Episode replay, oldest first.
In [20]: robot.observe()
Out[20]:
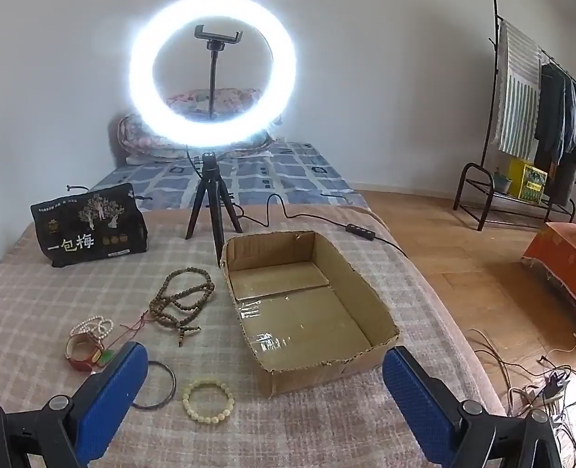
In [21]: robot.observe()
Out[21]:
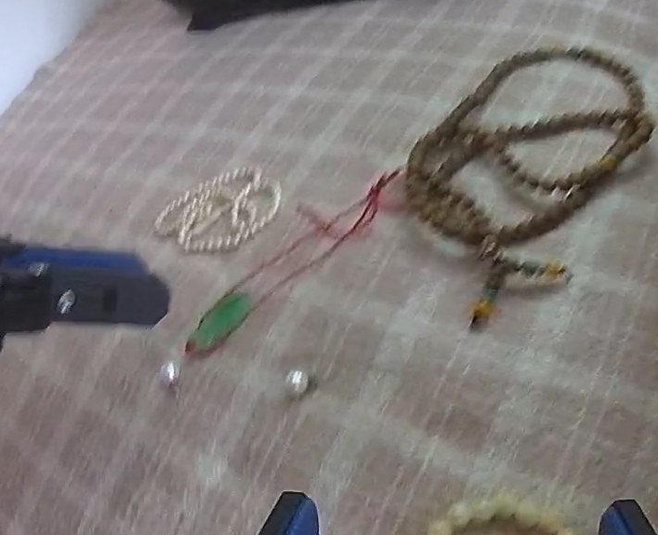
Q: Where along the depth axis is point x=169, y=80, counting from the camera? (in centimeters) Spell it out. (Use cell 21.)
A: forty centimetres
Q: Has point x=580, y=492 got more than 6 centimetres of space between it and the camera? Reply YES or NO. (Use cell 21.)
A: YES
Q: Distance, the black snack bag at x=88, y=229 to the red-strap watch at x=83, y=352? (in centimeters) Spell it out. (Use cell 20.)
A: twenty-six centimetres
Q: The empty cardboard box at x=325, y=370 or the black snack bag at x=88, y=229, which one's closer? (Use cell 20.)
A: the empty cardboard box
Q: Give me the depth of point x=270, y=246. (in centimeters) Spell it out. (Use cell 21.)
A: twenty-five centimetres
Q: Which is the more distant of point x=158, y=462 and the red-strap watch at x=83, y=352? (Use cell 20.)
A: the red-strap watch at x=83, y=352
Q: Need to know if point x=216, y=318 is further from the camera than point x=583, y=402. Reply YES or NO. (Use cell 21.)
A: YES
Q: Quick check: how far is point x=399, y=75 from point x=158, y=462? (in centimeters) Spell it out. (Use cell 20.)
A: two hundred eight centimetres
